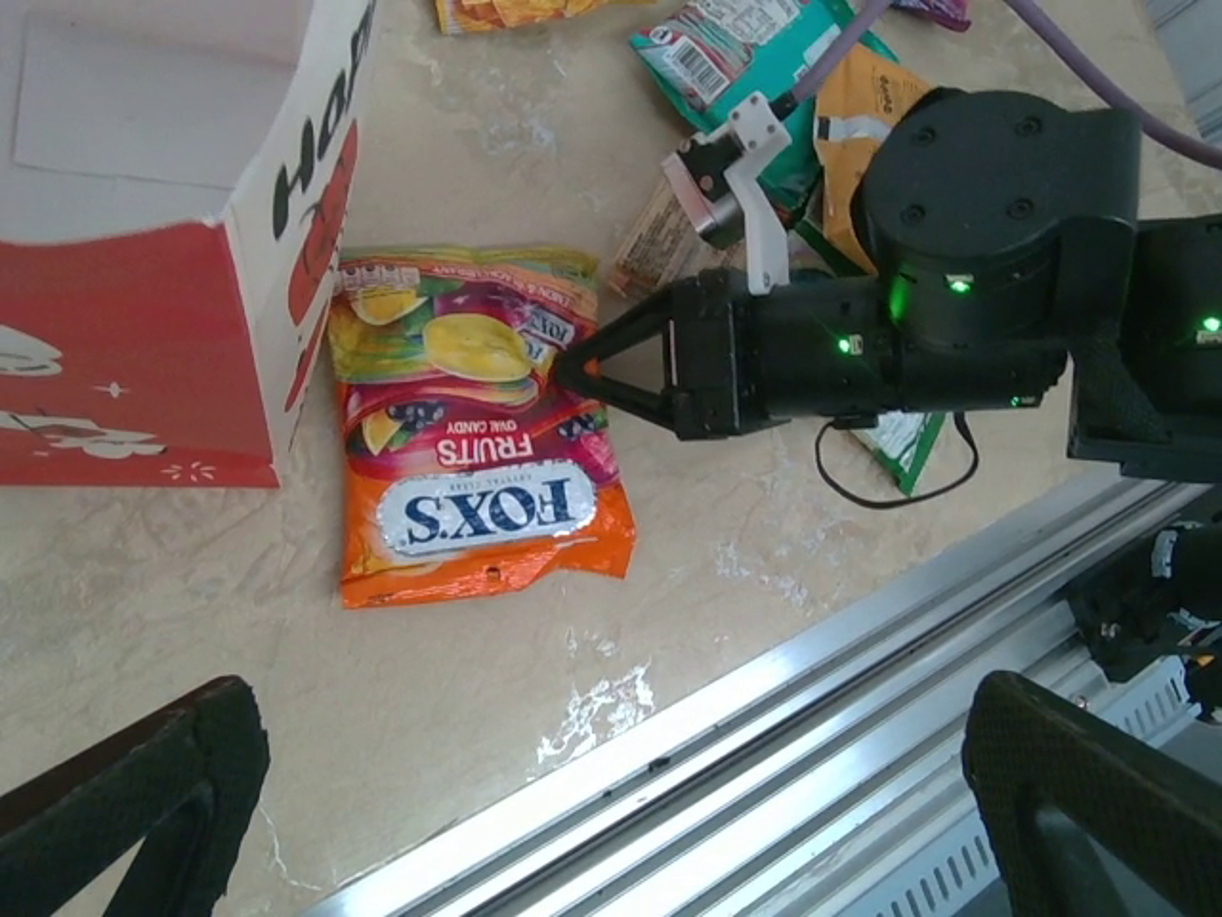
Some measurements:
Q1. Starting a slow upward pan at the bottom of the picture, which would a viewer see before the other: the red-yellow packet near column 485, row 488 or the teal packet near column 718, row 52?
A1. the red-yellow packet

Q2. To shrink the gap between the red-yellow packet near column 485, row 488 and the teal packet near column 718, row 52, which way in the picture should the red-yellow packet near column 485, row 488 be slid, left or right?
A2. right

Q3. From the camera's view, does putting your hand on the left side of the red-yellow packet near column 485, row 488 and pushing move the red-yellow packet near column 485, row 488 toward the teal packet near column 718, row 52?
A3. yes

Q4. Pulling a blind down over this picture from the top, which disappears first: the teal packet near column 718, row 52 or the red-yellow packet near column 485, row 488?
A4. the teal packet

